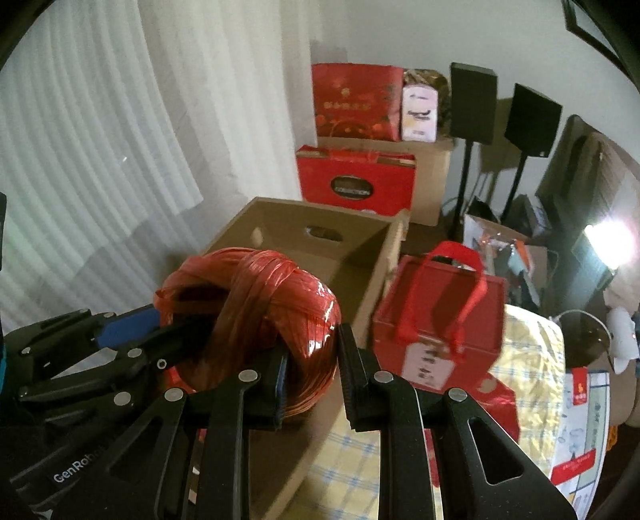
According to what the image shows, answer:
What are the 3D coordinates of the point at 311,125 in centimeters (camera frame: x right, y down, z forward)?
(-0.7, -38.2, 59.3)

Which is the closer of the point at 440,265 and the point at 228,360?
the point at 228,360

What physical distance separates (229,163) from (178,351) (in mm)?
330

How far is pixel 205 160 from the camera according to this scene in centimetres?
35.4

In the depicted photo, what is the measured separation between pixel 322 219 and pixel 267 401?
319 mm

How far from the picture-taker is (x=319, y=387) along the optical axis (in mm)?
102

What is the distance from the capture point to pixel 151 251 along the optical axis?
1.356 ft

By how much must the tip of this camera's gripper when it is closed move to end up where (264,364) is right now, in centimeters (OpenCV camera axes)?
(-2.0, 0.1, -4.2)

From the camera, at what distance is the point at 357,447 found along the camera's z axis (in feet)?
0.748

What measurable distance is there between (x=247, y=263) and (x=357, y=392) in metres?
0.074

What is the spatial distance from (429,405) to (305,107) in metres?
0.679

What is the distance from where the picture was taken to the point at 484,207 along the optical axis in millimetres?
791

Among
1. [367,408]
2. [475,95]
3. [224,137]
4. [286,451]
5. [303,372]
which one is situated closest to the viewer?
[367,408]

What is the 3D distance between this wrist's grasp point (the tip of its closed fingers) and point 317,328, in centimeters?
2.8

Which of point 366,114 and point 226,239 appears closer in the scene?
point 226,239

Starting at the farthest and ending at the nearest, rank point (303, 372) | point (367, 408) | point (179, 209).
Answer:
1. point (179, 209)
2. point (303, 372)
3. point (367, 408)

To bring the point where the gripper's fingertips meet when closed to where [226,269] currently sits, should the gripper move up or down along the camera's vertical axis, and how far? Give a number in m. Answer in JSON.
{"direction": "up", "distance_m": 0.034}

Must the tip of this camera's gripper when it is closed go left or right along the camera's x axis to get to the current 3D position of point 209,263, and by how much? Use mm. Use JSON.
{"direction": "left", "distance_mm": 53}

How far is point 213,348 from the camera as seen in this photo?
104 millimetres

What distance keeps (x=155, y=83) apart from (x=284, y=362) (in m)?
0.402

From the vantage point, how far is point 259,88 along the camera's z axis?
34.9 cm

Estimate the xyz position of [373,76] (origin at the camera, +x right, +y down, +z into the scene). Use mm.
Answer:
(143, -453, 451)

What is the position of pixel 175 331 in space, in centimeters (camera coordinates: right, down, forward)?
(-6.5, 3.1, 10.0)

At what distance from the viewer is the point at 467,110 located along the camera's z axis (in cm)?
47.5

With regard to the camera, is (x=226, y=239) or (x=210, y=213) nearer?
(x=226, y=239)

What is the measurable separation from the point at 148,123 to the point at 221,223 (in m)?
0.257

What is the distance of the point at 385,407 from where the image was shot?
6.7 cm
